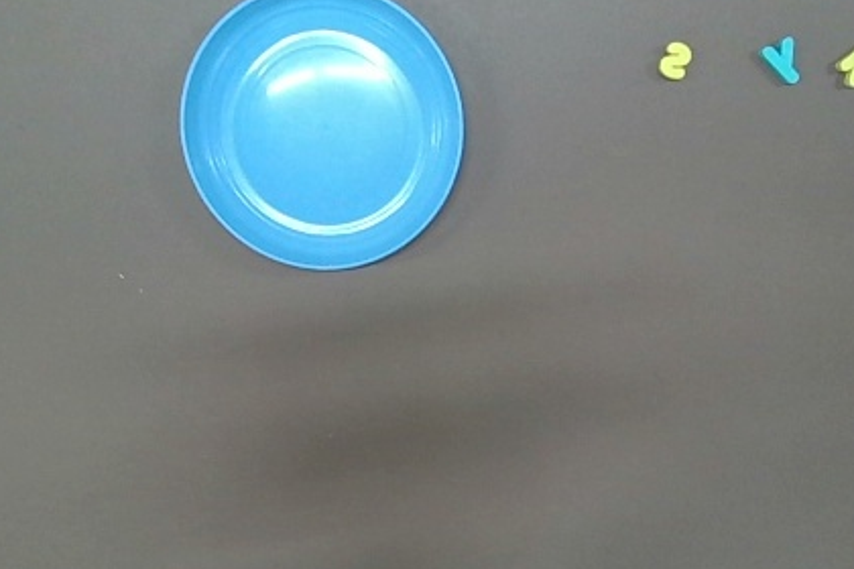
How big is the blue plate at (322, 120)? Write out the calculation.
True size ≈ 19.8 cm
Edge pixels: (219, 22), (423, 226)
Size in the image = √((423 − 219)² + (226 − 22)²) = 288 px
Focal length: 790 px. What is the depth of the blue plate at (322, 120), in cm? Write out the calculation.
Distance from the camera = focal length × true size ÷ size in the image = 790 × 19.8 ÷ 288 = 54.3 cm
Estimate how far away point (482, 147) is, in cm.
58.2
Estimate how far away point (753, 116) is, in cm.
58.4
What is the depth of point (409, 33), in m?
0.54
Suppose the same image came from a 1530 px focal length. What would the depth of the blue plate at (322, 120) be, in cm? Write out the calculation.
Distance from the camera = focal length × true size ÷ size in the image = 1530 × 19.8 ÷ 288 = 105.2 cm
